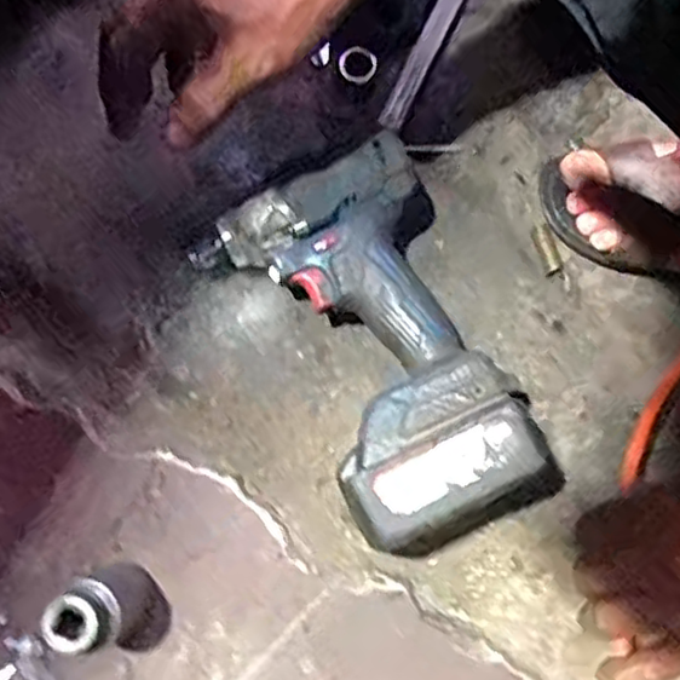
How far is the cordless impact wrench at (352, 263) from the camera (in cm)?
49.2
